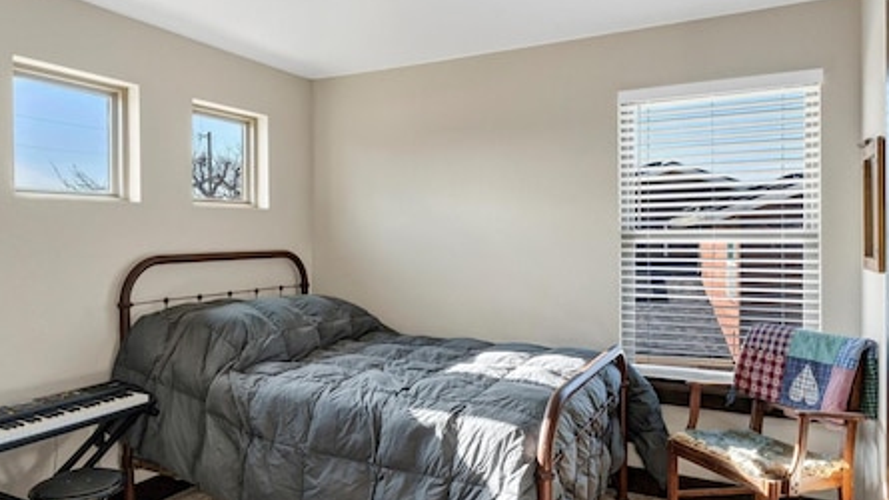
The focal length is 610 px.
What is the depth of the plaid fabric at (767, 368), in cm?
281.2
